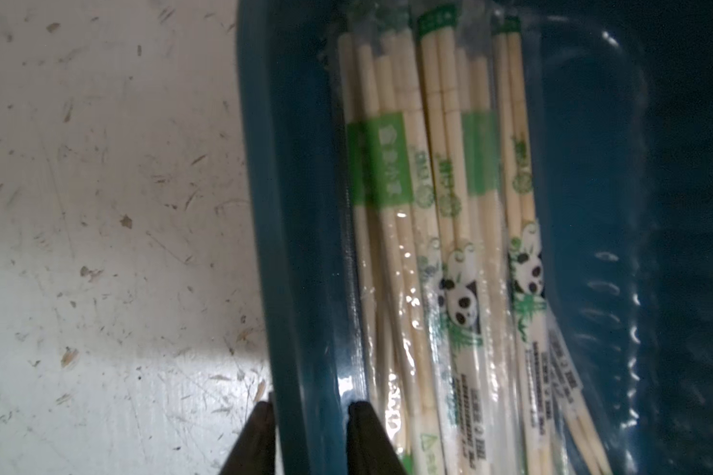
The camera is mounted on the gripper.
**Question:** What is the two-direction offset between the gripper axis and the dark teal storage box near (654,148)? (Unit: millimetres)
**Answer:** Right 138 mm, then up 58 mm

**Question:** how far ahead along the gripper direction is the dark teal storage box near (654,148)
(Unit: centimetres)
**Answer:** 7.0 cm

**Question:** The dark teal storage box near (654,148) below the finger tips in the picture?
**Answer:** No

